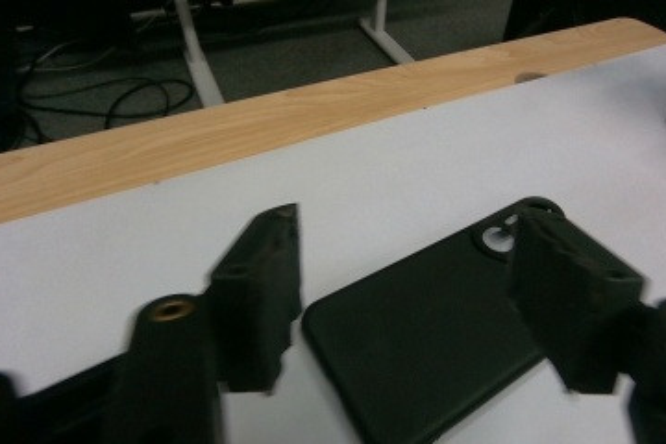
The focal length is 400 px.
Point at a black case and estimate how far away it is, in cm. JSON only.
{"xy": [422, 341], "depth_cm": 17.9}
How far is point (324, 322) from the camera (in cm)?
18.1
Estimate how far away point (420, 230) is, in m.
0.233
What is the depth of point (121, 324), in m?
0.183
